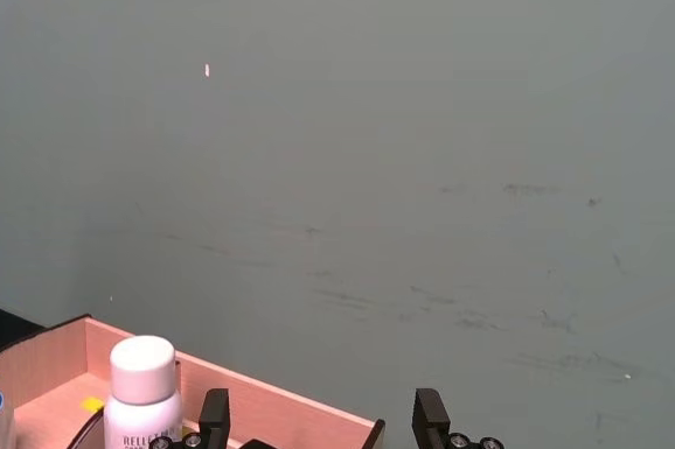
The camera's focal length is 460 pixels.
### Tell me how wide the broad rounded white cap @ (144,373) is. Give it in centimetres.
Edge to edge, the broad rounded white cap @ (144,373) spans 3.4 cm.

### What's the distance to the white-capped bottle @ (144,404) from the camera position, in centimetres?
The white-capped bottle @ (144,404) is at a depth of 25.4 cm.

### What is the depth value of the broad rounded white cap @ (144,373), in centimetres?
In camera coordinates, the broad rounded white cap @ (144,373) has a depth of 24.9 cm.

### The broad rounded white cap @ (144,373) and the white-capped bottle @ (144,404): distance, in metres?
The actual distance between the broad rounded white cap @ (144,373) and the white-capped bottle @ (144,404) is close to 0.019 m.

